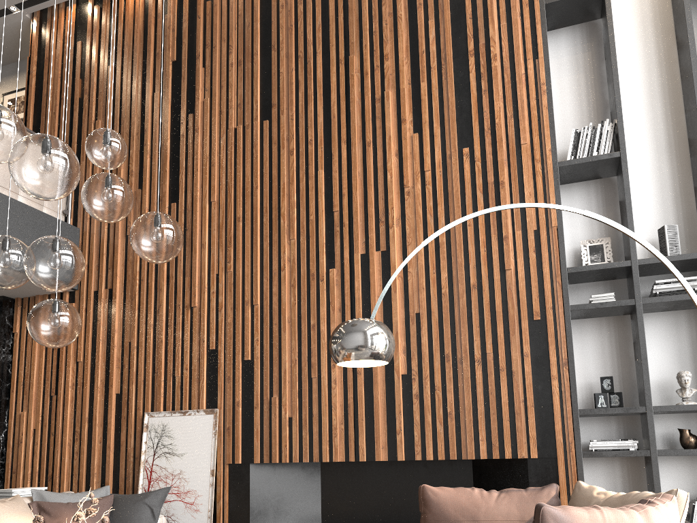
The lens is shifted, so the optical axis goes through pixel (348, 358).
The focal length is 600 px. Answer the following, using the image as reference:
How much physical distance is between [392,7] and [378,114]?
3.08 ft

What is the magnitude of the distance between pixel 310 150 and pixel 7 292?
3.19 m

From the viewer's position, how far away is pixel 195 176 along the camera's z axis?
530 cm

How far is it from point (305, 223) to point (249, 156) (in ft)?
2.77

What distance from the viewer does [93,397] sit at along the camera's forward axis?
5.40m

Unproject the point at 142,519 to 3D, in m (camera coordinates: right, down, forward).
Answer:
(-1.53, 1.20, 4.44)

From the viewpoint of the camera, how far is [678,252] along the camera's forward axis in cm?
419

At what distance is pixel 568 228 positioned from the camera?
467 centimetres

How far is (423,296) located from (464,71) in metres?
1.80

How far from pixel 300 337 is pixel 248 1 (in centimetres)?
316

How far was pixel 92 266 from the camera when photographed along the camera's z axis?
5575mm

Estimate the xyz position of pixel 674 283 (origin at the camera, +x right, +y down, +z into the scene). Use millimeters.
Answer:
(2259, -518, 4123)

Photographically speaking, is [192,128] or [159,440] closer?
[159,440]

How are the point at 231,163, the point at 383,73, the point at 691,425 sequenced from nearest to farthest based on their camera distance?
the point at 691,425 < the point at 383,73 < the point at 231,163

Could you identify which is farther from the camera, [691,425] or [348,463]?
[348,463]

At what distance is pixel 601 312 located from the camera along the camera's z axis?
4.33 m

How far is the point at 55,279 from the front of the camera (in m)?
2.46

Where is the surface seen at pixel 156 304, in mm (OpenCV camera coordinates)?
(-1705, -479, 5302)

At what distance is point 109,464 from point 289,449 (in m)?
1.71

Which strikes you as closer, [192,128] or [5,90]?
[192,128]

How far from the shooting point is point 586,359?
4491 mm

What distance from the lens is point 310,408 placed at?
15.3 ft

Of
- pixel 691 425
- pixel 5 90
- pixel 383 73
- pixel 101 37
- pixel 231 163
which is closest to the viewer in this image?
pixel 691 425
